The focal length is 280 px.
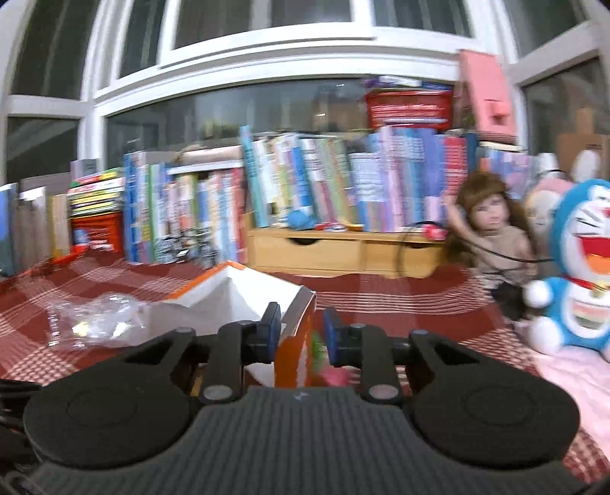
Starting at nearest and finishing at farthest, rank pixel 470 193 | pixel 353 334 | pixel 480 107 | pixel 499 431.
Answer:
1. pixel 499 431
2. pixel 353 334
3. pixel 470 193
4. pixel 480 107

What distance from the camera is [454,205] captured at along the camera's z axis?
474 mm

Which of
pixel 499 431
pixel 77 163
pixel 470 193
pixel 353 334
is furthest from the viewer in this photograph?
pixel 77 163

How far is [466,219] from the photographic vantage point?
46.0 centimetres

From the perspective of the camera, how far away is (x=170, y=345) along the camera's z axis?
0.078 m

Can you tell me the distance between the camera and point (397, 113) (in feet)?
1.869

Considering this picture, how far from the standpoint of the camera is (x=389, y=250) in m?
0.582

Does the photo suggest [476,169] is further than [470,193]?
Yes

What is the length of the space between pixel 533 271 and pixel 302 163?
53.0 cm

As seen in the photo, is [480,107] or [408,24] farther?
[408,24]

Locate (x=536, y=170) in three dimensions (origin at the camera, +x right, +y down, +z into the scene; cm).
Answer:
(50.0, -15.4, 43.8)

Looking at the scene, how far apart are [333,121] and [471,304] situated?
0.665m

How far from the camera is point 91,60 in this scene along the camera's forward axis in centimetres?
74.0

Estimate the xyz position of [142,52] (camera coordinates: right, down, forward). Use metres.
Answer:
(-0.643, -0.769, 0.825)

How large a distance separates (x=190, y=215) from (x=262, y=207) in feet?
0.630

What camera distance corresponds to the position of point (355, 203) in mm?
620

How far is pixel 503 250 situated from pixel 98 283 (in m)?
0.799

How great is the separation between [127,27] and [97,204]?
842mm

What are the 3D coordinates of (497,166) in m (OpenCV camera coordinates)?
(0.395, -0.152, 0.461)

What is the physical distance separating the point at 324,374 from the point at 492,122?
60.9 cm

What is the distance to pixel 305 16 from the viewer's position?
0.633 meters

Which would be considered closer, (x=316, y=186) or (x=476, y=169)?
(x=476, y=169)

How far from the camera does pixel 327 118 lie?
82.1cm
